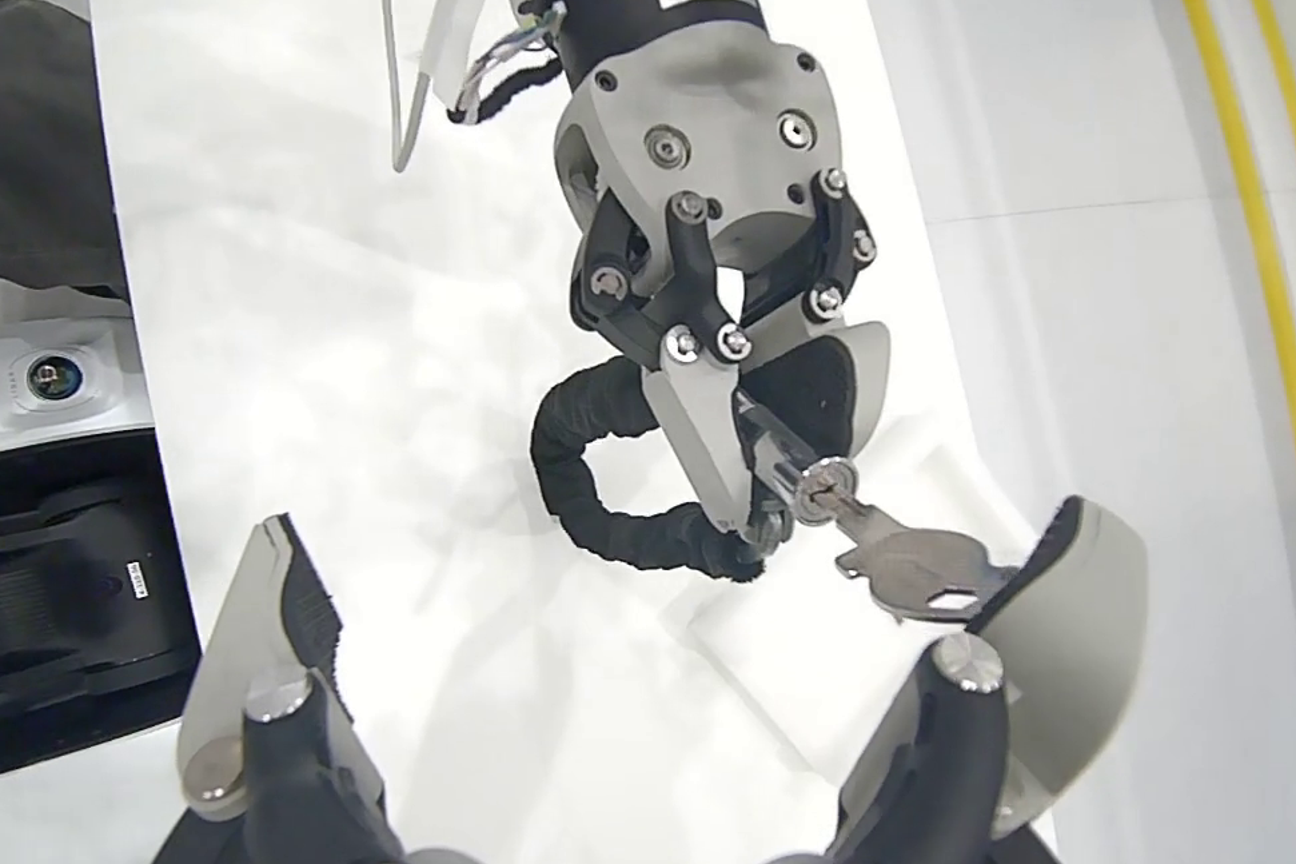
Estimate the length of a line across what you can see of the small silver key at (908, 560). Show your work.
Real span ≈ 1.8 cm
Edges: (890, 614), (919, 529)
Apparent span = √((919 − 890)² + (614 − 529)²) = 90 px
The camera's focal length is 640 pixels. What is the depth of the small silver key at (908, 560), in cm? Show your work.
Depth = focal length × real span ÷ apparent span = 640 × 1.8 ÷ 90 = 12.8 cm
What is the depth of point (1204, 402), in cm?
142.2
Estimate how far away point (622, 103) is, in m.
0.16
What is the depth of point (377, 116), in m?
0.44
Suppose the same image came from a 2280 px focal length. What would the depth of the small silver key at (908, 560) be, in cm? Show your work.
Depth = focal length × real span ÷ apparent span = 2280 × 1.8 ÷ 90 = 45.6 cm
